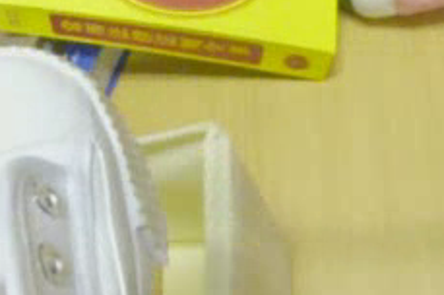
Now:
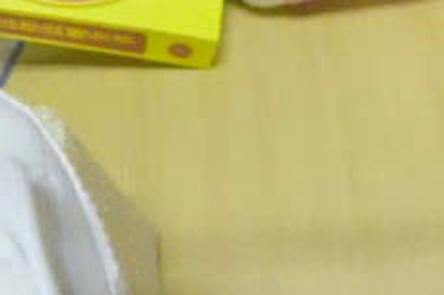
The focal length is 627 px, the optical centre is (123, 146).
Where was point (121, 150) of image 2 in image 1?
[238, 161]
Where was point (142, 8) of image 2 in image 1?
[256, 18]
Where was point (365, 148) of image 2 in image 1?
out of view
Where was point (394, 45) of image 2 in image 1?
out of view
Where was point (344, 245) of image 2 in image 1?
out of view
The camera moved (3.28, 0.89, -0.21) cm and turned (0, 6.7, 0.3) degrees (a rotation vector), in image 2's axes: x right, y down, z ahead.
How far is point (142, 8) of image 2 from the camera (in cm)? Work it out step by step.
Match in image 1: (256, 18)
Lens distortion: too large to triangulate
Depth by eye ≈ 45.5 cm
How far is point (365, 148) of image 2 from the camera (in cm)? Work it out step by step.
Match in image 1: out of view, so can't triangulate
Depth by eye ≈ 40.3 cm
